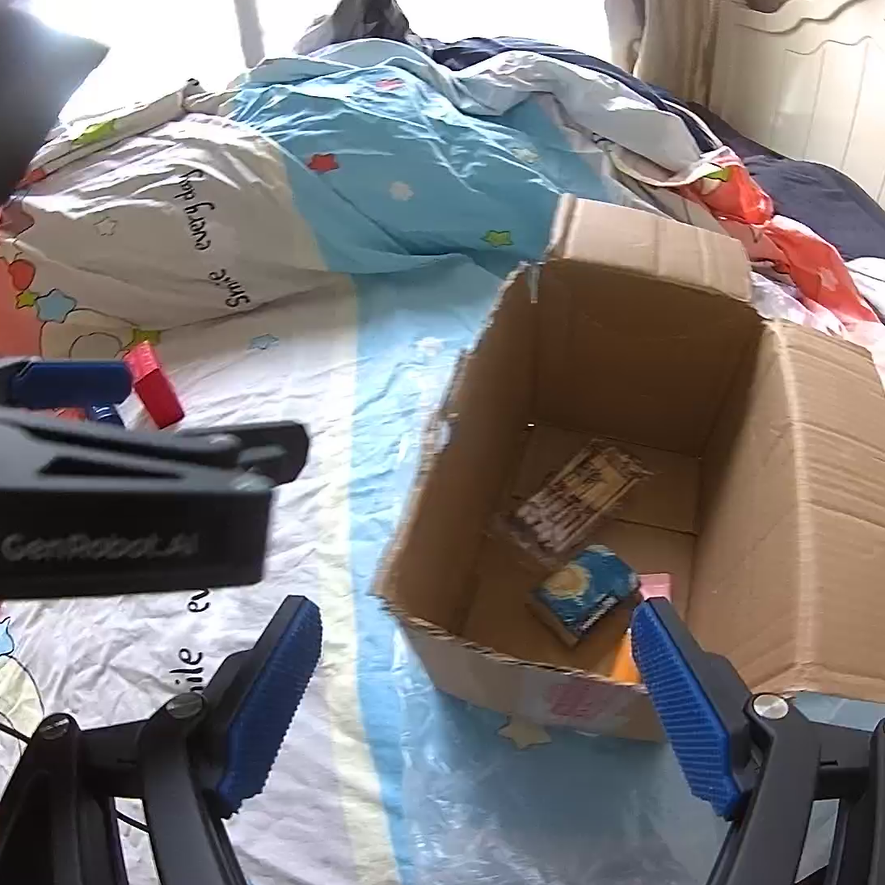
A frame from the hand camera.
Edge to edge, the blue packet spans 4.3 cm.
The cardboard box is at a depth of 18.5 cm.
